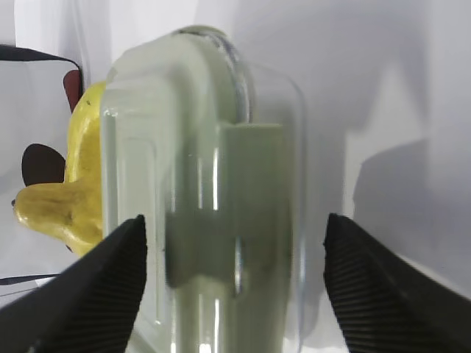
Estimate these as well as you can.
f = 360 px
The approach-axis offset between the TCP and the banana at pixel (62, 211) is 3.7 inches.
The lateral offset of the banana at pixel (62, 211) from the gripper fingertips is 4.1 inches left.
